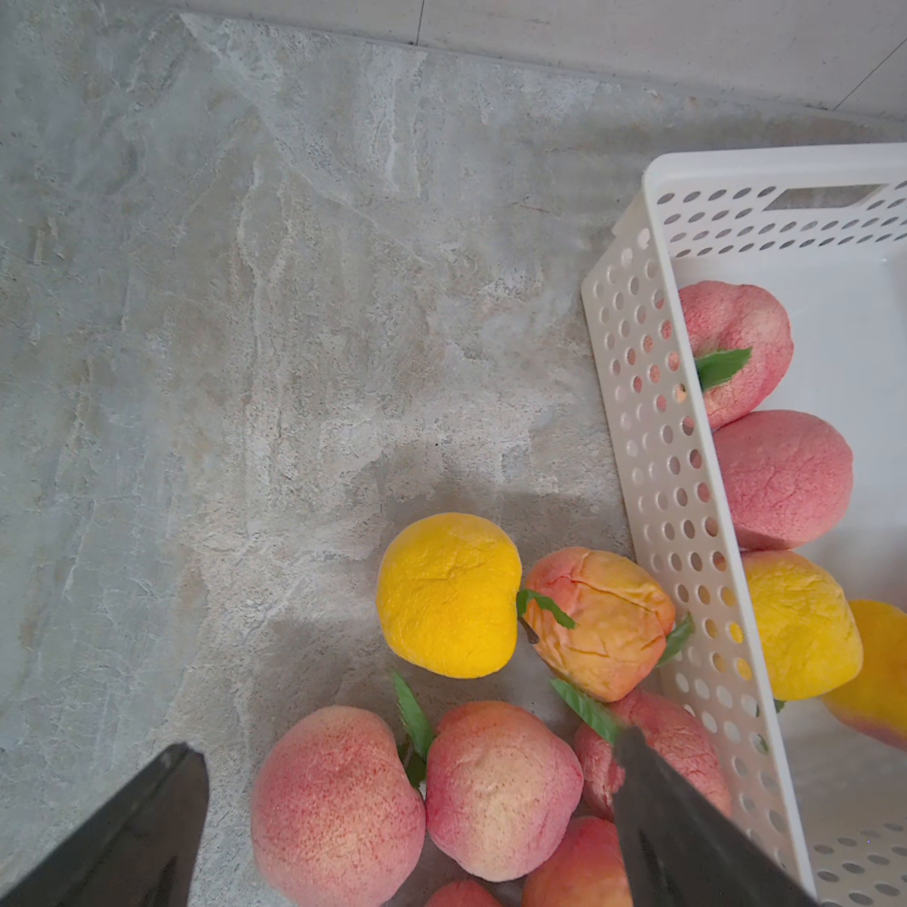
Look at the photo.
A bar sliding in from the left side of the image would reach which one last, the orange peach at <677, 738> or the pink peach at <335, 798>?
the orange peach
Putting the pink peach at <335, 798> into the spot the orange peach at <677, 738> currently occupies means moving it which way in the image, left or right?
right
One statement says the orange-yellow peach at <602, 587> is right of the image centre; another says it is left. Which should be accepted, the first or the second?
the first
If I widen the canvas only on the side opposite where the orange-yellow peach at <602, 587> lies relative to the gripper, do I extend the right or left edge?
left
